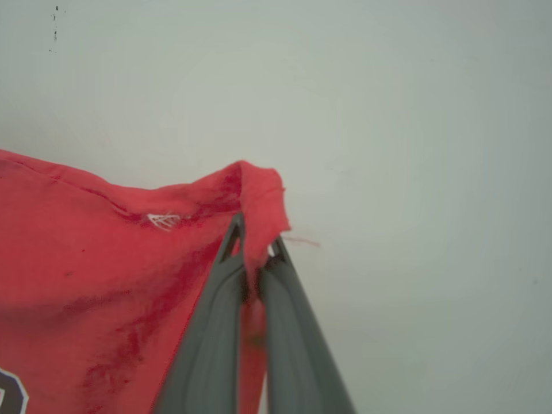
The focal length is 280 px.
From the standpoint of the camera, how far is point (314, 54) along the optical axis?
10.58 inches

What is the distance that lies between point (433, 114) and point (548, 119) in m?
0.10

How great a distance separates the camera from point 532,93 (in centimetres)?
25.6

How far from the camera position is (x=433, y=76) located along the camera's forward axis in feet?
0.86

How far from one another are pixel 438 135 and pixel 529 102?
8.2cm

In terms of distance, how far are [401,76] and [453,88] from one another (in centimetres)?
4.7

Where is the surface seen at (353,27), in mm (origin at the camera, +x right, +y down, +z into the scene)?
(72, -166, 260)

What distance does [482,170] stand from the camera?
0.867ft

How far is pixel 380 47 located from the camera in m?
0.26

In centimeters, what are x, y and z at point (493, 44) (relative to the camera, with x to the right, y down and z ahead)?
(19.3, -14.4, 25.4)

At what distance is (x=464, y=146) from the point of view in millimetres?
263

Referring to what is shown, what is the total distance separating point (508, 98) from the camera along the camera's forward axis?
258 mm

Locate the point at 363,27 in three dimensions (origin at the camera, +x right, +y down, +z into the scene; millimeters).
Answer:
(80, -166, 259)

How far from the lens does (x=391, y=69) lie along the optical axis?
0.26 metres

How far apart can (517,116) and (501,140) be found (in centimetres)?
2.5

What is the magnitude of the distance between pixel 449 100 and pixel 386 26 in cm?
8.8

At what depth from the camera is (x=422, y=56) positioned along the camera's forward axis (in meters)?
0.26
